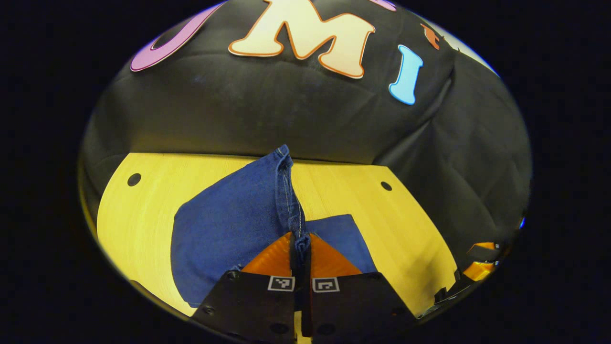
Estimate the camera's range to pixel [388, 250]. Measure in centimetres. Reply in plain English.
Roughly 30.2 cm from the viewpoint.

Is the gap between the camera and pixel [352, 192] smaller than 70 cm? (Y/N)
Y

How much larger is the depth of pixel [329, 146] than that of pixel [301, 114]? Measure in centimetres. Reply in plain English.
10.5 cm more distance.

In the actual world, pixel [316, 191] is how far from pixel [399, 127]? Measure in centimetres. Reply in plain English.
About 40.8 cm apart.

